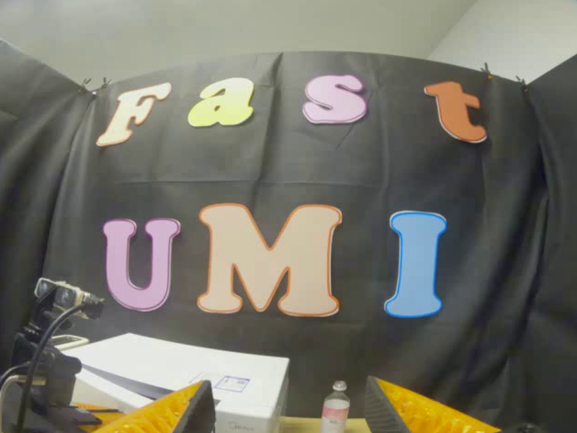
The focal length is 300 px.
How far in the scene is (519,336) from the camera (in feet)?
2.040

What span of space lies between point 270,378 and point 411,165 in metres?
0.708

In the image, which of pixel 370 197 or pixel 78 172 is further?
pixel 78 172

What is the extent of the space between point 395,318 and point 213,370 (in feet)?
1.566

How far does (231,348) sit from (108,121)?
3.573 ft

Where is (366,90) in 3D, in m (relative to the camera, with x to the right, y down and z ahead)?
(0.254, -0.485, 0.885)

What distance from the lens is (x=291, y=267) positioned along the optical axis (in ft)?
2.447

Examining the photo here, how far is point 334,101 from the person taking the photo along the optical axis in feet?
2.921

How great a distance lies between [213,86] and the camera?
3.151 ft

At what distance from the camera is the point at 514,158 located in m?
0.723

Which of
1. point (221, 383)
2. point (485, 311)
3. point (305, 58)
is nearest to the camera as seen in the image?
point (221, 383)

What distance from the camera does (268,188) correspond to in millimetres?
819

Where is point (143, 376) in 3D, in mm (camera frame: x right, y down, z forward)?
(-249, 297, 387)

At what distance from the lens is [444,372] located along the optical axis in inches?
25.04

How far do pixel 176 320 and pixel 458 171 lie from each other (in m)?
0.951

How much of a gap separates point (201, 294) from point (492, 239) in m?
0.839

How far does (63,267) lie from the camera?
827mm

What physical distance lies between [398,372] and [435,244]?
16.06 inches

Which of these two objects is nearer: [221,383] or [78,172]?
[221,383]

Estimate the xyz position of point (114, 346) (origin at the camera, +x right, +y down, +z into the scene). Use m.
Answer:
(-0.404, 0.321, 0.530)

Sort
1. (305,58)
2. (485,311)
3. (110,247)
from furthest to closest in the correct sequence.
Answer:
(305,58) > (110,247) > (485,311)

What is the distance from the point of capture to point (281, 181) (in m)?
0.823

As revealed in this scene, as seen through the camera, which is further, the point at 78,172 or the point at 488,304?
the point at 78,172
